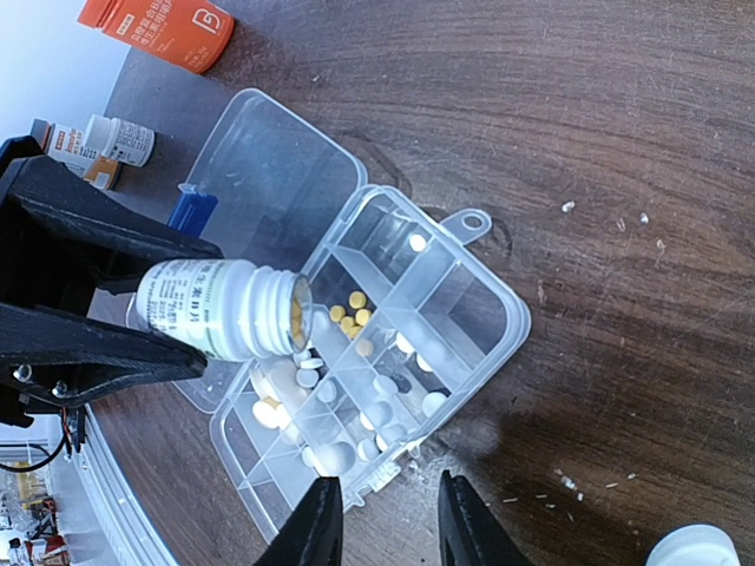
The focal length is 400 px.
If the robot collected items in top-down order as shown in the photo, which of the white cap at pixel x=98, y=129 or the orange bottle at pixel x=186, y=32 would be collected earlier?
the orange bottle
If the camera pans left, will the orange bottle at pixel x=186, y=32 drift toward the middle of the frame?
yes
